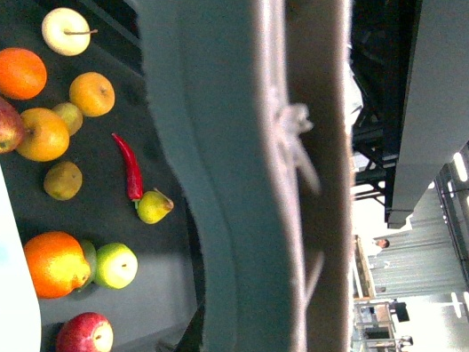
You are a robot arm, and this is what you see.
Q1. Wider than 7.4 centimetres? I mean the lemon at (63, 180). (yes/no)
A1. No.

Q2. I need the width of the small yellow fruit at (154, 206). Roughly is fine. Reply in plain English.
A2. Roughly 7 centimetres.

